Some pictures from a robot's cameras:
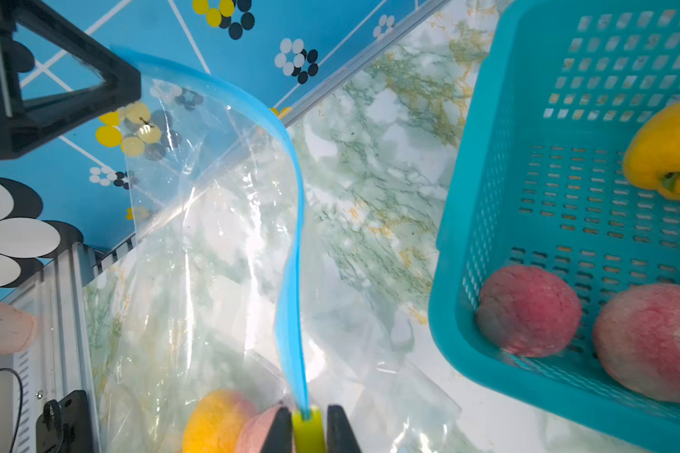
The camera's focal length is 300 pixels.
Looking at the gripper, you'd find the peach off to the left in this shot.
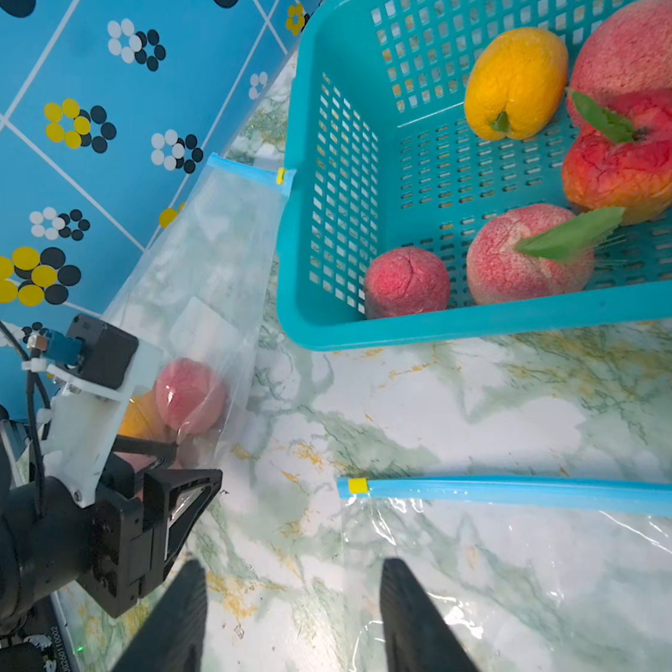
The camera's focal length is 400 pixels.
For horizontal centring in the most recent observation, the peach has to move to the left.
